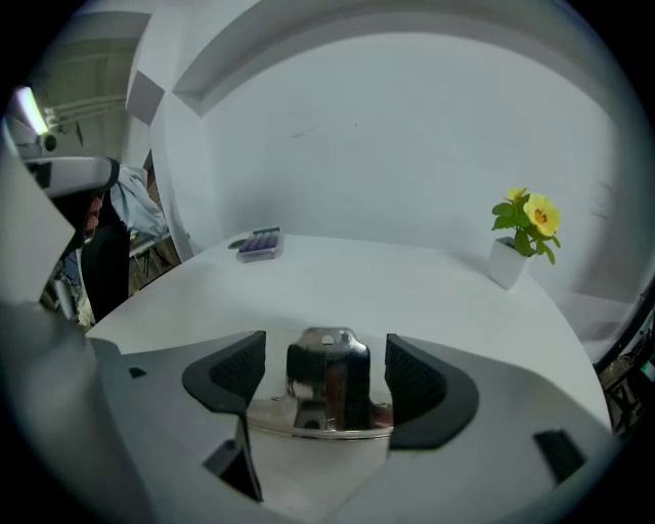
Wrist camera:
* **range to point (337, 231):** 50 centimetres
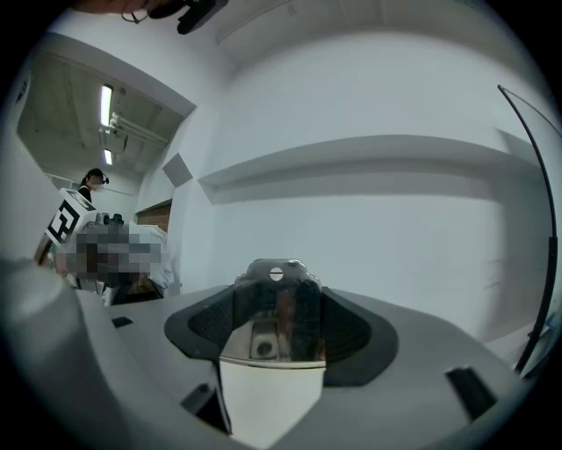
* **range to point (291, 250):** 61 centimetres
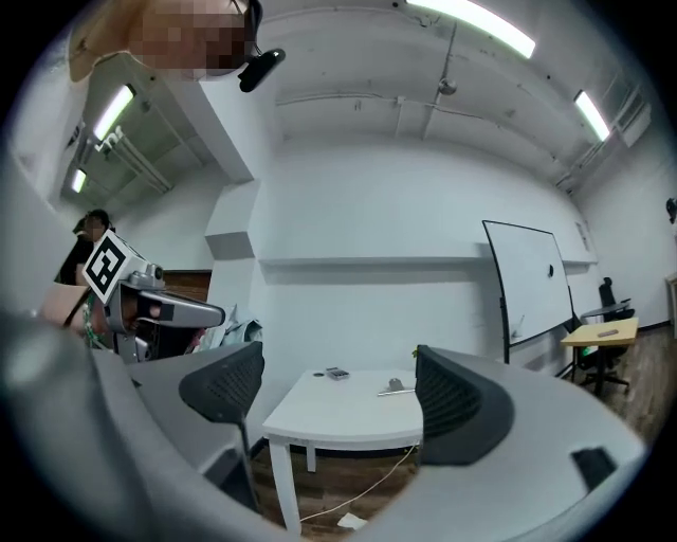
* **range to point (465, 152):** 163 centimetres
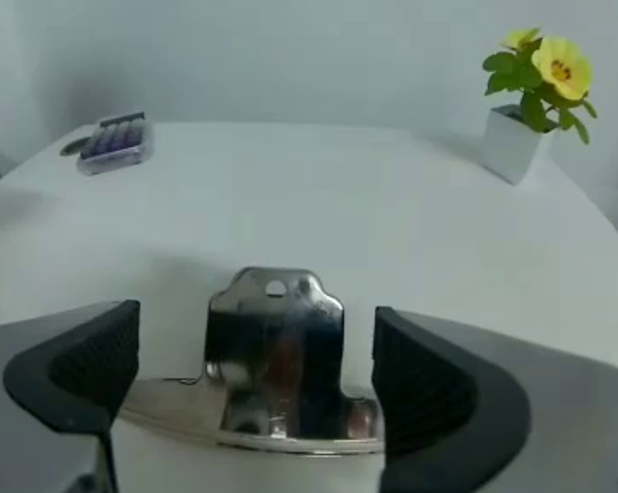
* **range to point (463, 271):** 18 centimetres
